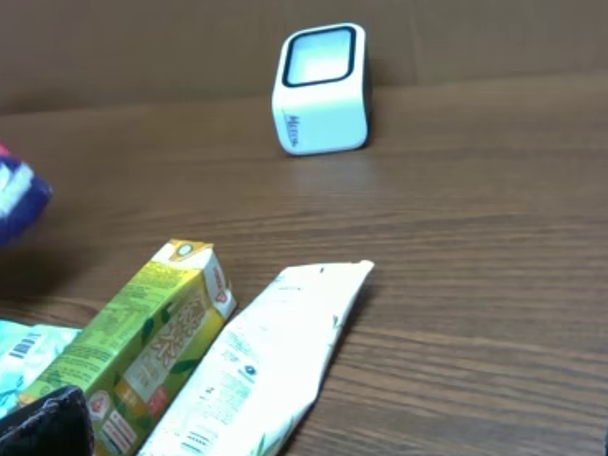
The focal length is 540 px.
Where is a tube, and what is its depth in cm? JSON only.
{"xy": [246, 397], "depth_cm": 27.1}
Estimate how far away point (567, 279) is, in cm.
33.4
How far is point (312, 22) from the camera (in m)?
0.633
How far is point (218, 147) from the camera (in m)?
0.600
